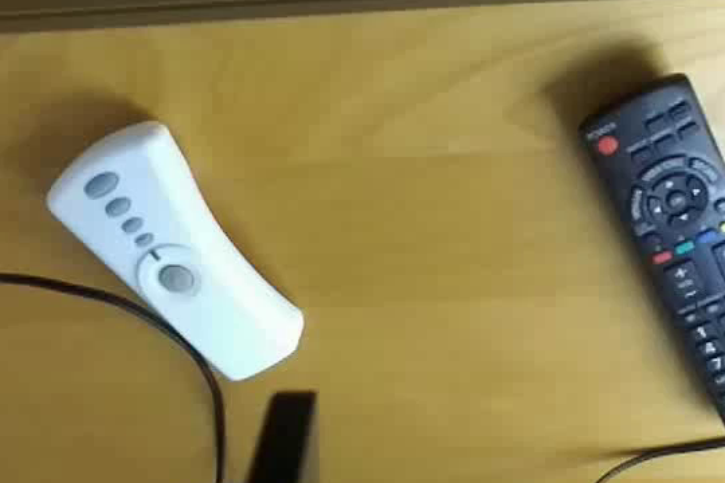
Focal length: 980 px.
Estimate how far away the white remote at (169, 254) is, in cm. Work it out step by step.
True size ≈ 12.8 cm
Edges: (92, 147), (257, 374)
Size in pixels = √((257 - 92)² + (374 - 147)²) = 281 px
Depth = focal length · true size / size in pixels = 980 · 12.8 / 281 = 44.6 cm
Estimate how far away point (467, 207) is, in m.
0.458
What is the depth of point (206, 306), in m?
0.444
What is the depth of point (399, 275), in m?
0.477
